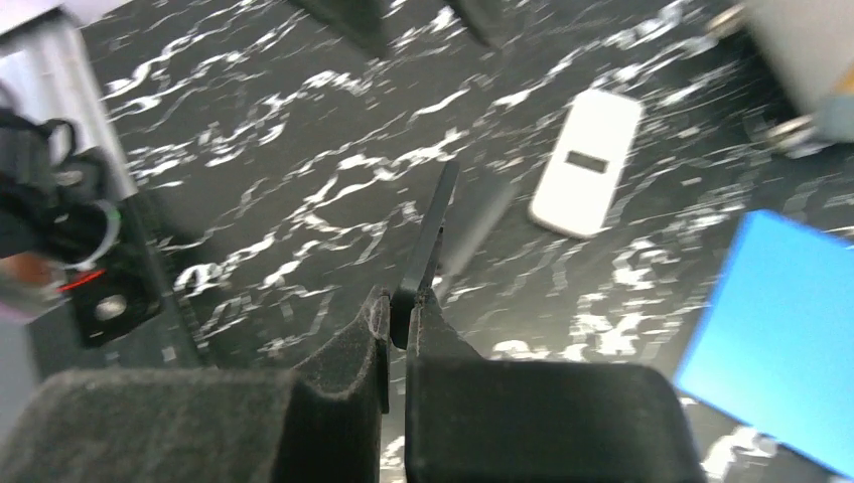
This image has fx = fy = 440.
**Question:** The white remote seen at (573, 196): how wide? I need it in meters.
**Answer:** 0.056 meters, roughly.

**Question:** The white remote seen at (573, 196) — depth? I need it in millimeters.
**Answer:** It's 346 millimeters away.

